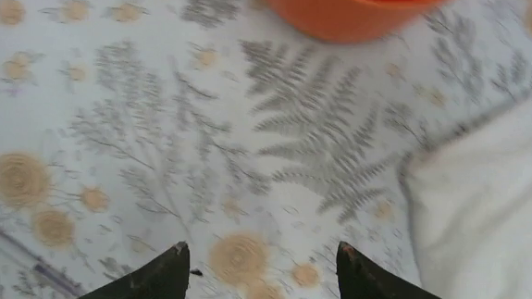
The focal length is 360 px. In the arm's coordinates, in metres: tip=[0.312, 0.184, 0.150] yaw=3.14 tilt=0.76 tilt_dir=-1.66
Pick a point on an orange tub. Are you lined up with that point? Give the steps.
Orange tub: pixel (331, 14)
Where the gripper would land if lowered vertically: (249, 208)
Offset right in the picture ≈ 0.043 m
Offset up in the picture ≈ 0.117 m
Picture right, in the arm's axes = (cos(yaw), sin(yaw)) = (cos(3.14), sin(3.14)) = (-1.000, 0.002)
Picture up, in the arm's axes = (-sin(yaw), cos(yaw)) = (-0.002, -1.000)
Move = offset right * picture right + offset up * picture up = 0.043 * (-1.000, 0.002) + 0.117 * (-0.002, -1.000) = (-0.043, -0.117) m
Target = tip + move = (0.312, 0.184) + (-0.043, -0.117) = (0.269, 0.067) m
Length of the move = sqrt((-0.043)^2 + (-0.117)^2) = 0.125 m
Lined up (within 0.02 m)? 0.125 >= 0.02, so no
